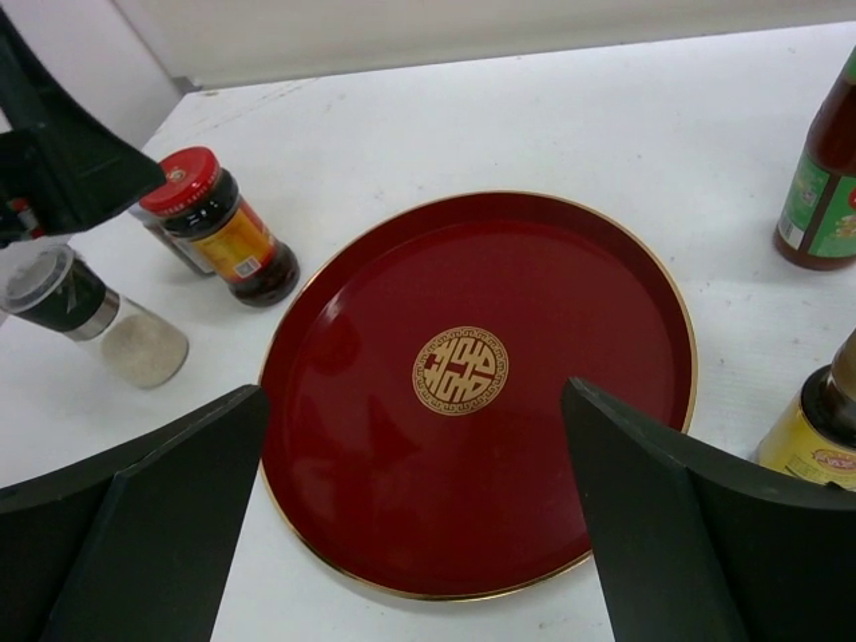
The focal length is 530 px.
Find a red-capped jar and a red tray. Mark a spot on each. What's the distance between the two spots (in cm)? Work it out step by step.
Red-capped jar: pixel (201, 206), depth ~ 37.8 cm
Red tray: pixel (423, 357), depth ~ 38.9 cm
Difference across the image ~ 19.4 cm
Depth difference = 38.9 - 37.8 = 1.1 cm
Straight-line distance = sqrt(difference across the image**2 + depth difference**2) = sqrt(19.4**2 + 1.1**2) = 19.4 cm
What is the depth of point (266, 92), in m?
0.694
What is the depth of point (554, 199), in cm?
40.3
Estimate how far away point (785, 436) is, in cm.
22.2
